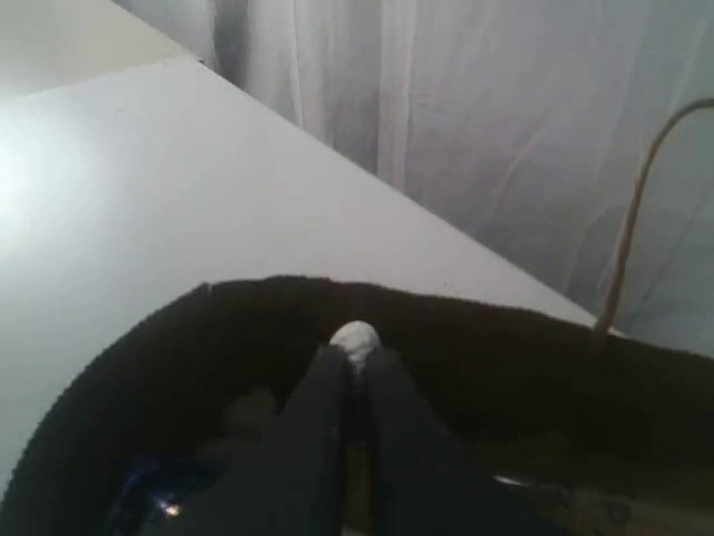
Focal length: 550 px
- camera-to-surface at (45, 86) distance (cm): 86.2
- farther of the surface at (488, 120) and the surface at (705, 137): surface at (488, 120)
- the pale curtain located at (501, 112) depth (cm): 61.9
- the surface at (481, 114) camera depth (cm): 64.3
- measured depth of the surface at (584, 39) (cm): 50.8
